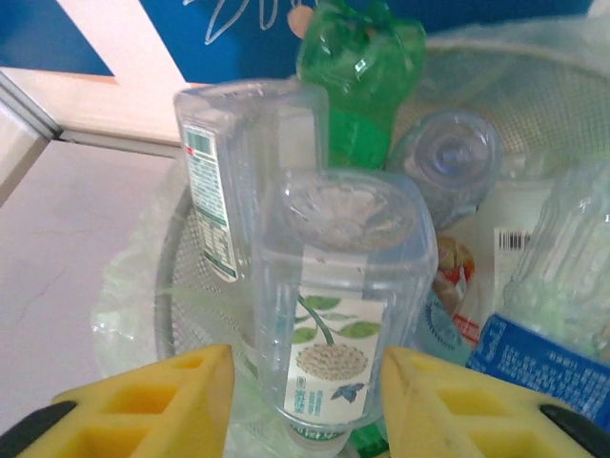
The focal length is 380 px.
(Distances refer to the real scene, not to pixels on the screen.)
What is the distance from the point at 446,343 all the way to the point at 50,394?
49.5 centimetres

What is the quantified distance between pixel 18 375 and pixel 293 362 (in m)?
0.526

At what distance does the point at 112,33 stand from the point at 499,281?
498mm

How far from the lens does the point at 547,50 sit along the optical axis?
0.192m

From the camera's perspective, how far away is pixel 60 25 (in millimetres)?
470

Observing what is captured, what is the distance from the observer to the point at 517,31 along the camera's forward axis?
201mm

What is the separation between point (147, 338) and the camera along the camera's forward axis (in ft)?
0.521

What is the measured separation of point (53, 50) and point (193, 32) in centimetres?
25.6

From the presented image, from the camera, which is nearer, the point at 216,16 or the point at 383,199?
the point at 383,199

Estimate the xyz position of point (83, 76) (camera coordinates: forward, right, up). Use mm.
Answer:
(553, -328, 227)

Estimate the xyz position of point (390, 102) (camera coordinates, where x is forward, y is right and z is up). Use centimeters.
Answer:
(18.3, 4.3, 6.2)

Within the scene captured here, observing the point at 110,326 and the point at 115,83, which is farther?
the point at 115,83

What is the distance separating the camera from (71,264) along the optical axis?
1.803 ft

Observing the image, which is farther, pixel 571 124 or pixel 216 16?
pixel 216 16

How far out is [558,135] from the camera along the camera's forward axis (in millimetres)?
214

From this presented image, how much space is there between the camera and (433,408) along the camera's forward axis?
6.2 cm

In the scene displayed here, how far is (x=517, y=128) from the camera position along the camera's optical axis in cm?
23.0

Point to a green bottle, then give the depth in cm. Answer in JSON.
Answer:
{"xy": [357, 67], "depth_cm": 17.5}

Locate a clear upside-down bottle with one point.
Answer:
(338, 285)
